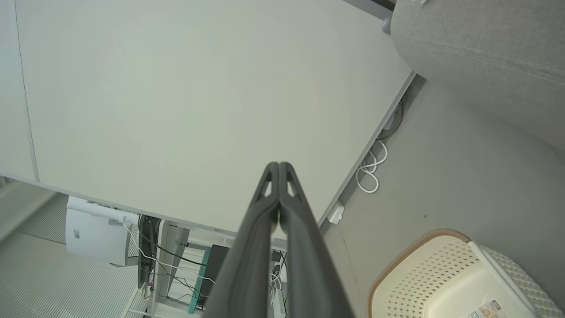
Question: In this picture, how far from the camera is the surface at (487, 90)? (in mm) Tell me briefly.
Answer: Somewhere near 216 mm.

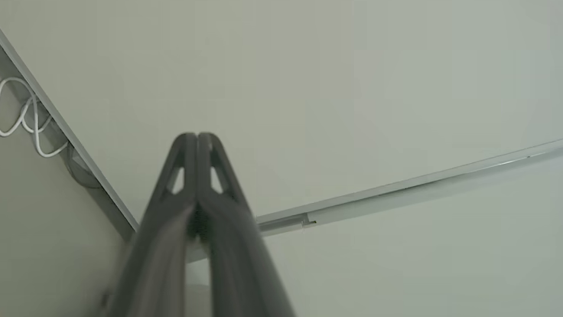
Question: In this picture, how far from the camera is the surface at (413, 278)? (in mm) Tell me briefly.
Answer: Somewhere near 1138 mm.

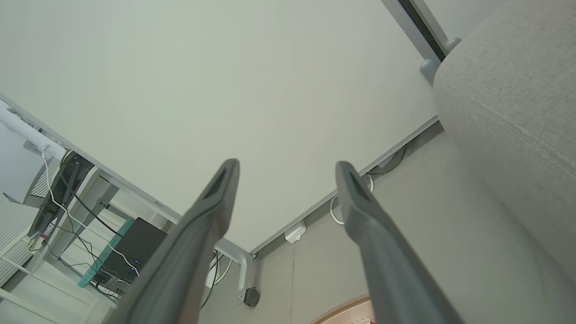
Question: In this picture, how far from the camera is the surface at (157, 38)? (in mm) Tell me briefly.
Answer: Somewhere near 620 mm.

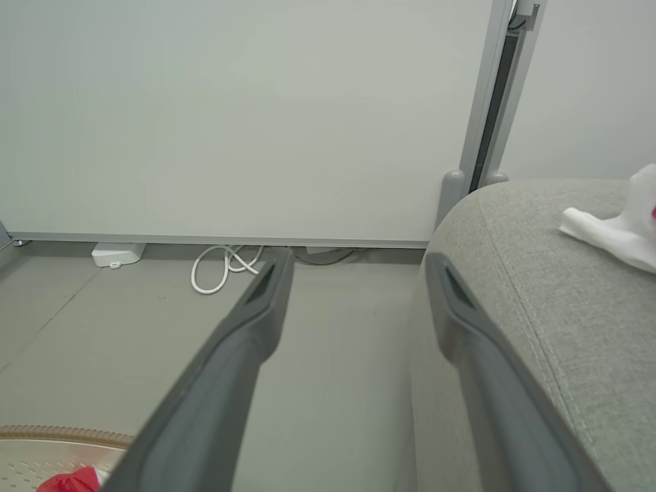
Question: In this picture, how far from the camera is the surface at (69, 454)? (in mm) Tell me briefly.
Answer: Somewhere near 338 mm.

